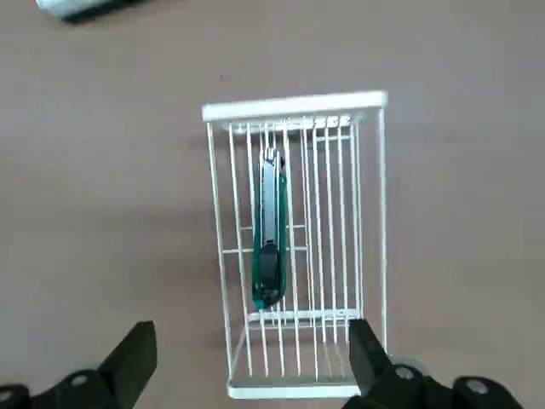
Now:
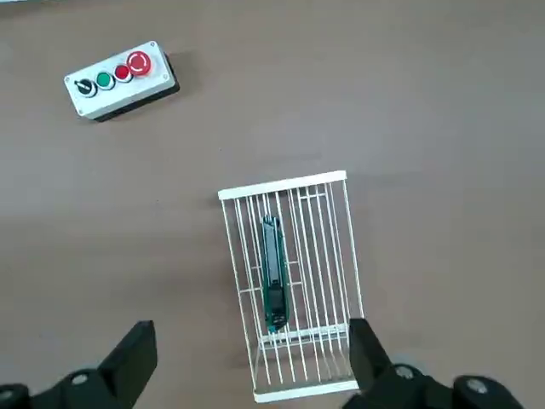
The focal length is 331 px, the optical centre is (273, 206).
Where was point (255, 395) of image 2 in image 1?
[230, 388]
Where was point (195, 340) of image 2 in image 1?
[169, 309]
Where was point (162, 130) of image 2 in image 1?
[145, 41]
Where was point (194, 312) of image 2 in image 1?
[170, 275]
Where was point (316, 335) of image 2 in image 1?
[318, 319]
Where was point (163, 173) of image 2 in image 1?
[143, 97]
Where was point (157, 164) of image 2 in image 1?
[137, 86]
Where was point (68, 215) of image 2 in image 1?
[25, 141]
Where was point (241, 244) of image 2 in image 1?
[233, 194]
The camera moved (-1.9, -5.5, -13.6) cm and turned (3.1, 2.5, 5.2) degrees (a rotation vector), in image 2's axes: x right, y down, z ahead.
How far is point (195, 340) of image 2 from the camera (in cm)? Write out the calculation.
Match in image 1: (169, 309)
Lens distortion: small
Without the rotation = (169, 309) rotated by (-3.1, -2.5, -5.2) degrees = (162, 341)
Parallax in x = 162 - 195 = -33 px
Pixels from centre = 162 - 273 = -111 px
Depth = (focal length * move right - pixels from centre * move ahead) / parallax = (331 * (-1.9) - (-111) * (-13.6)) / (-33) = (-628.9 - 1509.6) / (-33) = -2138.5 / (-33) = 64.8 cm
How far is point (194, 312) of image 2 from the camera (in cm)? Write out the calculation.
Match in image 1: (170, 275)
Lens distortion: small
Without the rotation = (170, 275) rotated by (-3.1, -2.5, -5.2) degrees = (160, 305)
Parallax in x = 160 - 194 = -34 px
Pixels from centre = 160 - 273 = -113 px
Depth = (focal length * move right - pixels from centre * move ahead) / parallax = (331 * (-1.9) - (-113) * (-13.6)) / (-34) = (-628.9 - 1536.8) / (-34) = -2165.7 / (-34) = 63.7 cm
